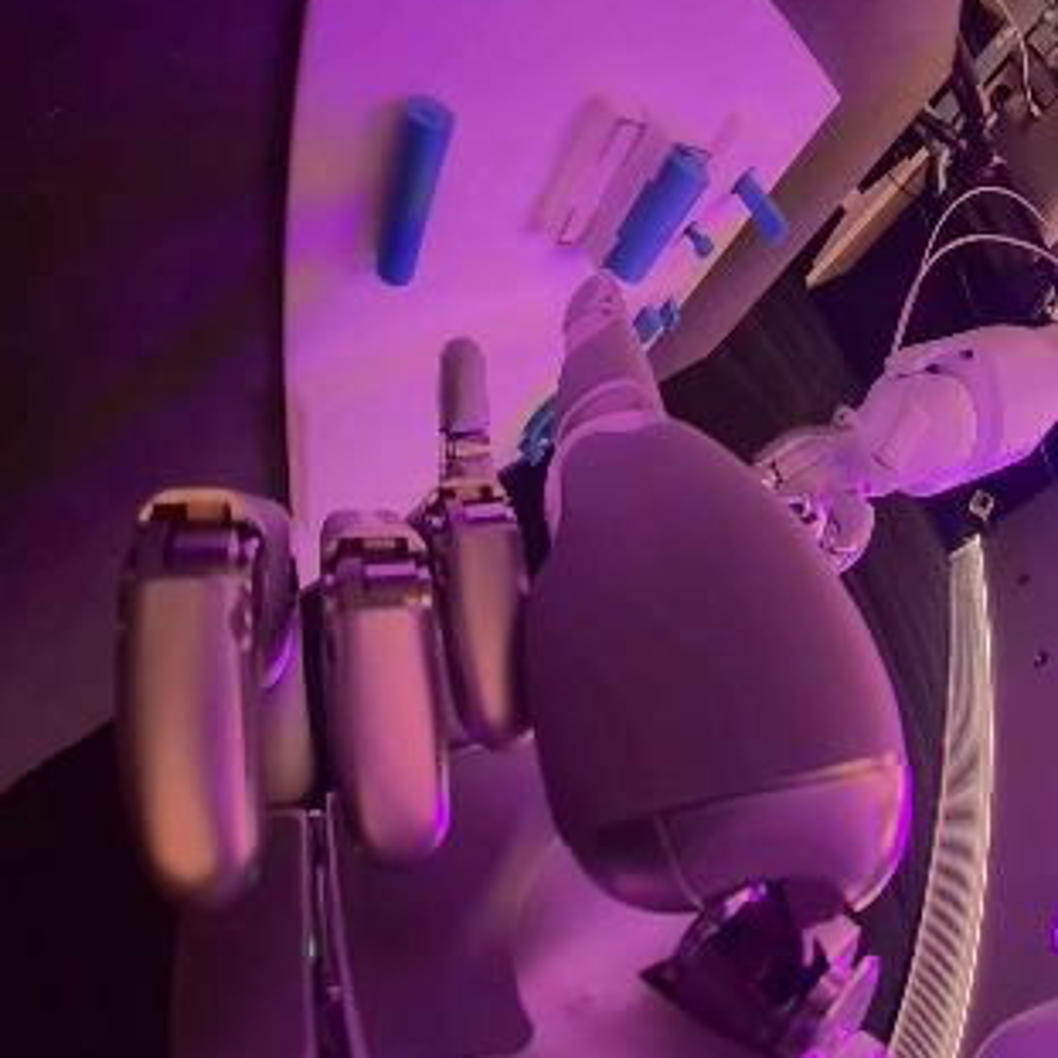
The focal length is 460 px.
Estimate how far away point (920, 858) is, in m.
1.198
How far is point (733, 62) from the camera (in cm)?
17.8
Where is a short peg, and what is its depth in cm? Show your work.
Pixel: (413, 188)
Endpoints: (385, 279), (431, 101)
Span in the image = √((431 - 385)² + (279 - 101)²) = 184 px
Physical span ≈ 4.7 cm
Depth = focal length · physical span / span in the image = 460 · 4.7 / 184 = 11.8 cm
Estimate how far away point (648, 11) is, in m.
0.130
